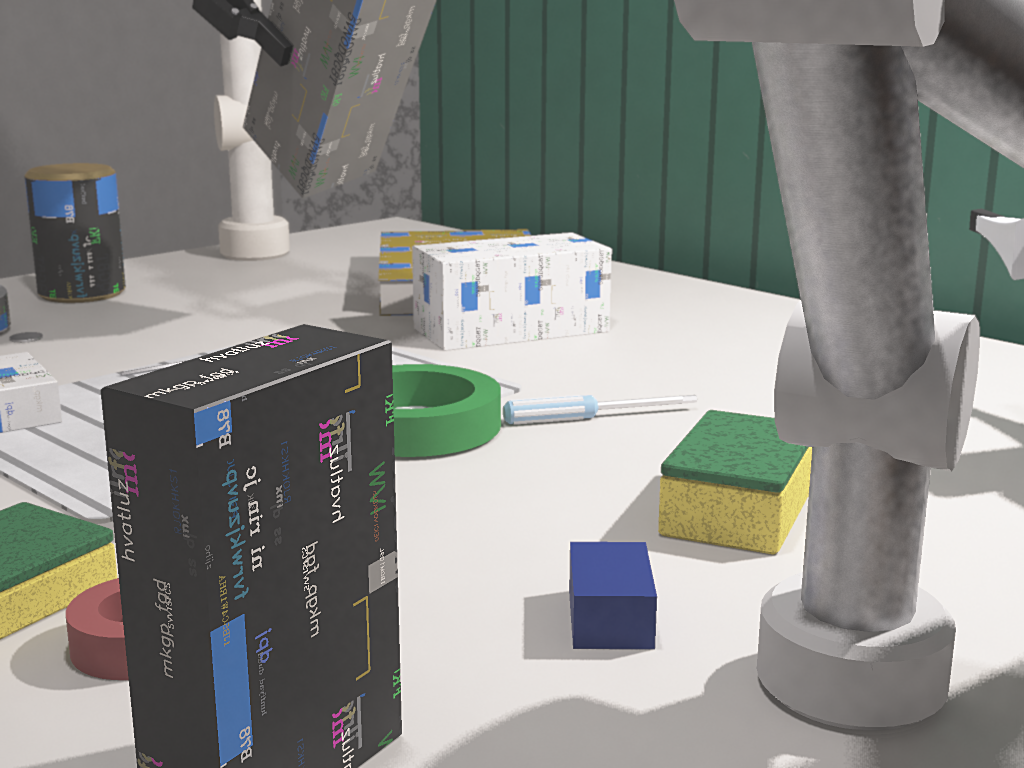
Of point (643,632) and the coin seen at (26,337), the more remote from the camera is the coin seen at (26,337).
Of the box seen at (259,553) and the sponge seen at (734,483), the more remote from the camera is the sponge.
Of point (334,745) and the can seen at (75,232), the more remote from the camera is the can seen at (75,232).
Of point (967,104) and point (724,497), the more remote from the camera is point (724,497).
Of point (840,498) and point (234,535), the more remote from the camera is point (840,498).
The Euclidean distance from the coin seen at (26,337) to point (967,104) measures 0.803 meters.
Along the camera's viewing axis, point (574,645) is 0.542 meters out.
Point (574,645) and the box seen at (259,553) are 0.187 meters apart.
